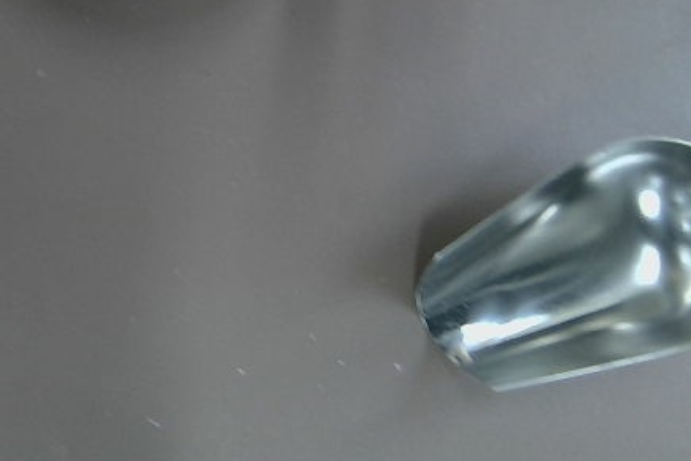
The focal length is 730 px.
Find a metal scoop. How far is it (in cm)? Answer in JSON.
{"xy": [612, 266], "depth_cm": 33.8}
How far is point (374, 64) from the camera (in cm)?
35.8
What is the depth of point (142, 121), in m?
0.351
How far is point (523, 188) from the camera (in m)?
0.361
